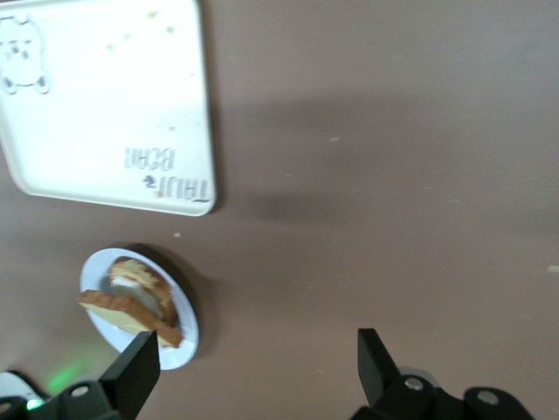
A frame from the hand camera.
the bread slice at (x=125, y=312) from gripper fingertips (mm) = 343
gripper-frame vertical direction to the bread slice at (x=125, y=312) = down
